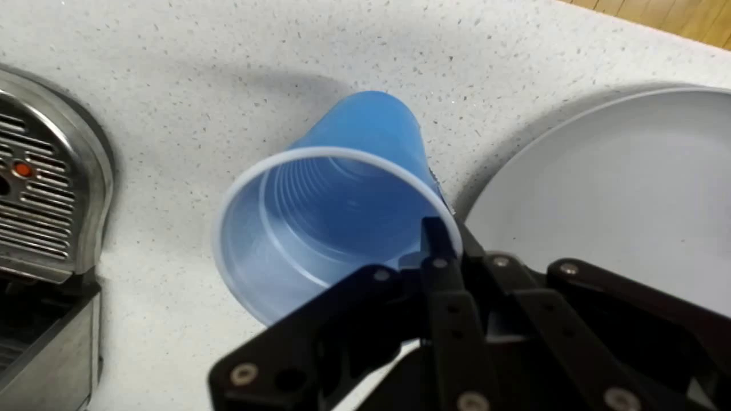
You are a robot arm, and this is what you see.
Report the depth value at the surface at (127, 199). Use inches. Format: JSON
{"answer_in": 13.0}
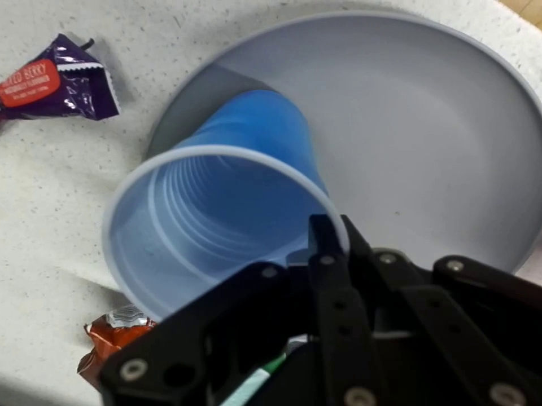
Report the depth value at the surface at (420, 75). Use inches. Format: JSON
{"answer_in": 9.0}
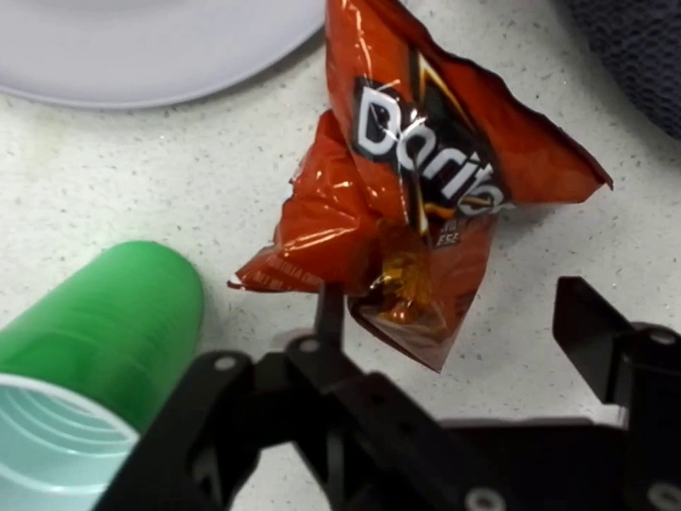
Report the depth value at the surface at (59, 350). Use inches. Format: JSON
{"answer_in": 6.6}
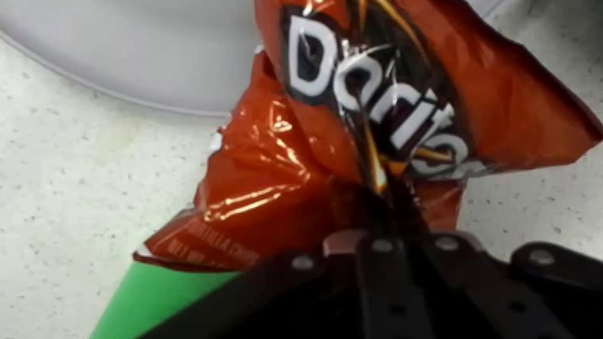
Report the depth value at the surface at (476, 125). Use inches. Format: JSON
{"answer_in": 5.8}
